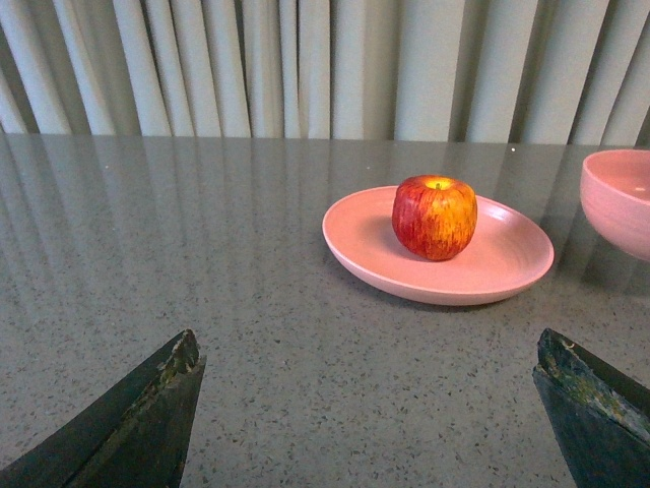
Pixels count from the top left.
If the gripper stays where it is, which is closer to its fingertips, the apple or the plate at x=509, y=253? The apple.
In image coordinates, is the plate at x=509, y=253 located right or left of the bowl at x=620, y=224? Left.
